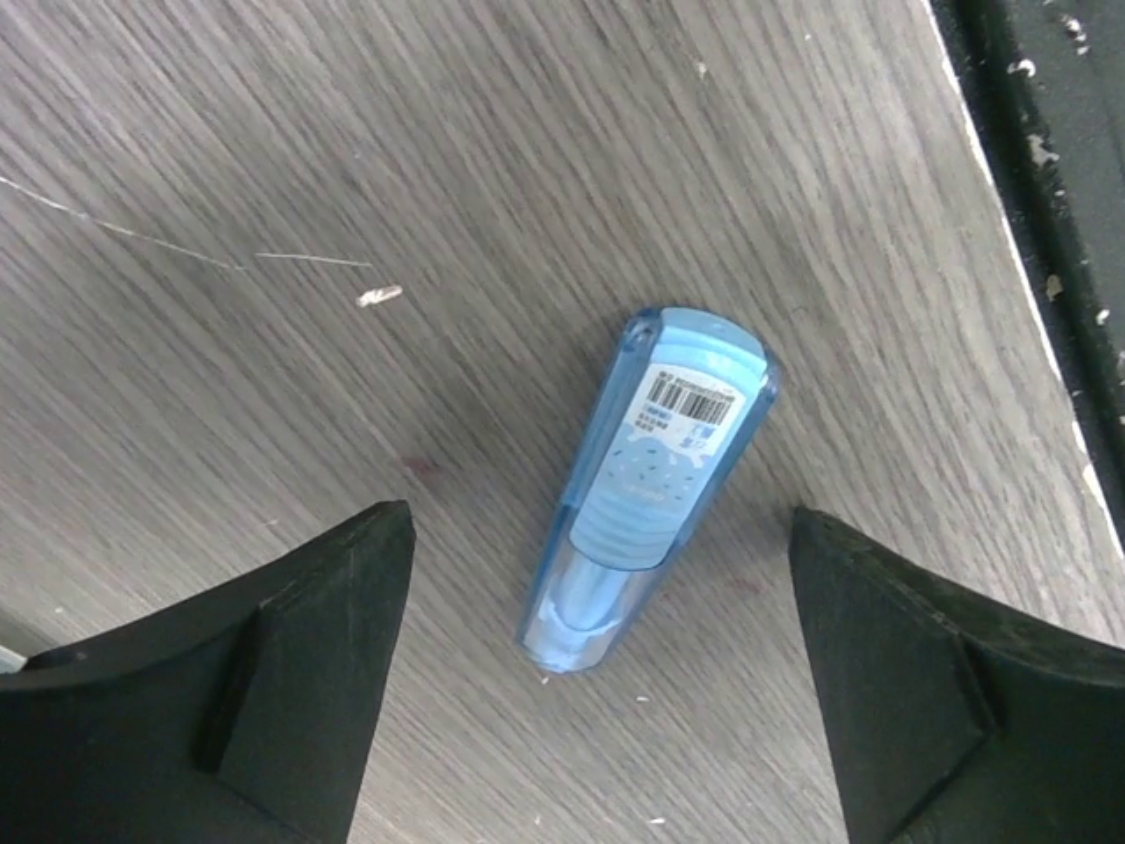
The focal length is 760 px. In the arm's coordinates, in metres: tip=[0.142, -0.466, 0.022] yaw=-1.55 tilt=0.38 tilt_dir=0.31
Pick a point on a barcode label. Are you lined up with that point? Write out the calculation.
Barcode label: pixel (696, 403)
Spot straight below the gripper: (595, 517)
Error right in the picture ≈ 0.019 m
Error up in the picture ≈ 0.032 m
Picture right, in the arm's axes = (cos(yaw), sin(yaw)) = (cos(-1.55), sin(-1.55)) = (0.021, -1.000)
Picture up, in the arm's axes = (-sin(yaw), cos(yaw)) = (1.000, 0.021)
Move = error right · picture right + error up · picture up = 0.019 · (0.021, -1.000) + 0.032 · (1.000, 0.021) = (0.032, -0.018) m
Target = tip + move = (0.142, -0.466) + (0.032, -0.018) = (0.174, -0.484) m
Distance to move = √(0.032² + (-0.018)²) = 0.037 m
Lined up (within 0.02 m)? 0.037 ≥ 0.02, so no
